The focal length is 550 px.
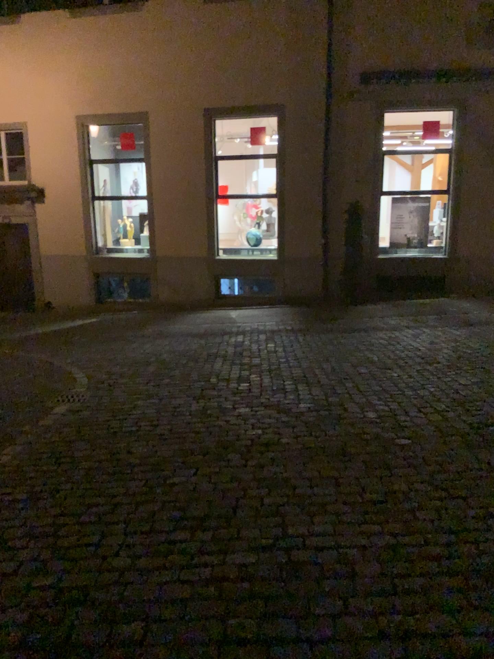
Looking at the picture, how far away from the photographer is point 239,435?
4.48 meters

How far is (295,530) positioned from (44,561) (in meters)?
1.30

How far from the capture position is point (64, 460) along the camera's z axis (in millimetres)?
4117

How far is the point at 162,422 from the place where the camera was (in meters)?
4.90

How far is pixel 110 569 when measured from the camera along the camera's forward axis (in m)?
2.67

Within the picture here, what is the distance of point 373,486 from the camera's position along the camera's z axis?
3410 mm

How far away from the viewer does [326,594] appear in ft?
7.86

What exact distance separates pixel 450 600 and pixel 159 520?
5.21 ft

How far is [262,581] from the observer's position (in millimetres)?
2496

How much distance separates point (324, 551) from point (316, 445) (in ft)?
4.73

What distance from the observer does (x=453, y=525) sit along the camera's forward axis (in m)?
2.90

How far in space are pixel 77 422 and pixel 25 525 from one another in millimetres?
1865

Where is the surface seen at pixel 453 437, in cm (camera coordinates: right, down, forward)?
(154, 86, 411)

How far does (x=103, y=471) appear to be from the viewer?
12.8 ft

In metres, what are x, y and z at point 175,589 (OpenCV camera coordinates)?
(-0.32, 1.21, 2.49)

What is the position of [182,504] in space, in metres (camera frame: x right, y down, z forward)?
(-0.38, 1.10, 3.32)
